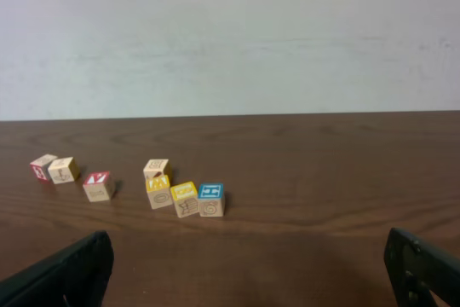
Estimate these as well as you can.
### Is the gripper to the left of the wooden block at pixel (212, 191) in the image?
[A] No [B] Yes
[A]

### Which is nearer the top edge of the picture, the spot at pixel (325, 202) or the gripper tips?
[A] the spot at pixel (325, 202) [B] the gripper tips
[A]

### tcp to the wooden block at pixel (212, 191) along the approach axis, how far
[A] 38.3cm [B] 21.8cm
[B]

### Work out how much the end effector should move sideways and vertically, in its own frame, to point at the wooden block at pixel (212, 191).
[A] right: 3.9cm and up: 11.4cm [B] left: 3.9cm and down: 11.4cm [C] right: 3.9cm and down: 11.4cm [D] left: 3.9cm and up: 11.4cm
[B]

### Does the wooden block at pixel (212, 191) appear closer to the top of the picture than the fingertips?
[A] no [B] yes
[B]

